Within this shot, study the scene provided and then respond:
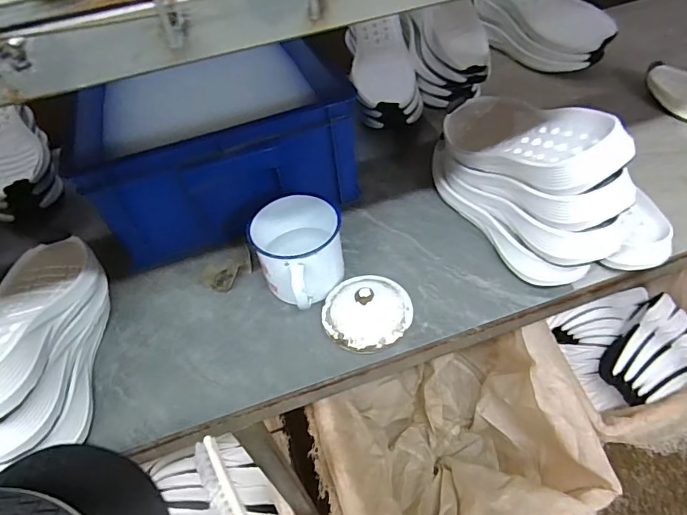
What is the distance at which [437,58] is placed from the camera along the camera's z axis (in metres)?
0.735

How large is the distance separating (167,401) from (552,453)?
78.9cm

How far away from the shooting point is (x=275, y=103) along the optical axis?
76.2cm

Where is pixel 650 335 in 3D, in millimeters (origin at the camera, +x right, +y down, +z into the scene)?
(682, 173, 1008)

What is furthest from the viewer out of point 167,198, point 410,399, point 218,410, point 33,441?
point 410,399

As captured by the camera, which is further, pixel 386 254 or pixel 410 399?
pixel 410 399

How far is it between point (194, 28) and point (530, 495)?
897 mm

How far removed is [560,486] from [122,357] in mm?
854

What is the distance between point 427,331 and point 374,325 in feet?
0.216

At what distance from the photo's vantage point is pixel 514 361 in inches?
35.60

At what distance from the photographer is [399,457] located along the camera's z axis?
1.043m

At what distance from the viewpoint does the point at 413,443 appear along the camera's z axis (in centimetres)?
107.1

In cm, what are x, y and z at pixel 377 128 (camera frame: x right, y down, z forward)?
(5.5, -21.0, 74.1)

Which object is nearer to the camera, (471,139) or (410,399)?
(471,139)

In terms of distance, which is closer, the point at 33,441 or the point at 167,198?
the point at 33,441

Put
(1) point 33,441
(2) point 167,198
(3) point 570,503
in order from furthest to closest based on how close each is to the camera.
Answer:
(3) point 570,503, (2) point 167,198, (1) point 33,441

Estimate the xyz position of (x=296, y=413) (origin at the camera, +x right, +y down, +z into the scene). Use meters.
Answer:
(-0.105, 0.351, 1.023)

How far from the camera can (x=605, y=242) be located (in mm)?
481

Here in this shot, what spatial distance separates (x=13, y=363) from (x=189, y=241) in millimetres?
265

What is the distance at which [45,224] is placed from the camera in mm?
711

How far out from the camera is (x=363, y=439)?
0.925m

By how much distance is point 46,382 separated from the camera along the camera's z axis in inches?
17.08

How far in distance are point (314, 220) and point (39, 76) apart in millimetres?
389
